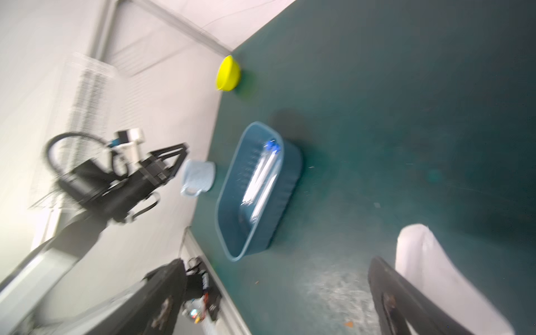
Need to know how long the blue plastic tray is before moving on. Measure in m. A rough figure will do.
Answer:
Around 0.24 metres long.
